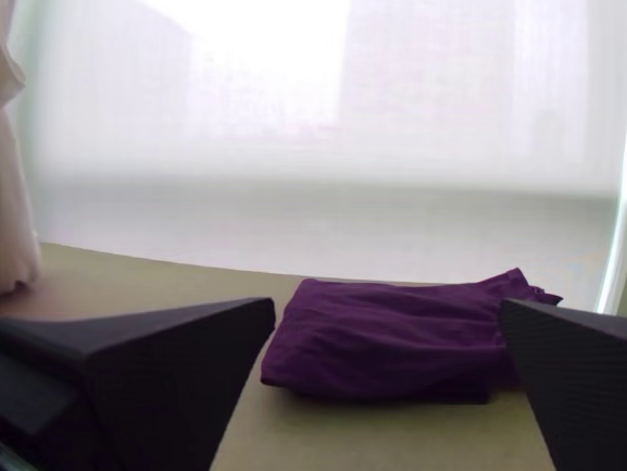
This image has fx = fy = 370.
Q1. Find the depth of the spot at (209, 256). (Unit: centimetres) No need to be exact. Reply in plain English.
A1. The spot at (209, 256) lies at roughly 69 centimetres from the camera.

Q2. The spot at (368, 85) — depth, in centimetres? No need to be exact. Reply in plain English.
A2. The spot at (368, 85) lies at roughly 58 centimetres from the camera.

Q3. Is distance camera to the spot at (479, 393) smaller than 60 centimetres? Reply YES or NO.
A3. YES

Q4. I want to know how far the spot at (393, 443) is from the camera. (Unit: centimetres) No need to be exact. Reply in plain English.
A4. The spot at (393, 443) appears at a camera distance of 24 centimetres.

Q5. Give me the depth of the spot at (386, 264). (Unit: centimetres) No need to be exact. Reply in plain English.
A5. The spot at (386, 264) is at a depth of 65 centimetres.

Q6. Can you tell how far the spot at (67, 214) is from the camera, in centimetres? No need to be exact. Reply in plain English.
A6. The spot at (67, 214) is at a depth of 72 centimetres.

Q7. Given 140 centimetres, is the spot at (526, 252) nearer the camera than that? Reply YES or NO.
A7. YES

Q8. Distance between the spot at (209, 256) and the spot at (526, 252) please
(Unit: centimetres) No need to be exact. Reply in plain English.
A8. The straight-line distance between the spot at (209, 256) and the spot at (526, 252) is 60 centimetres.

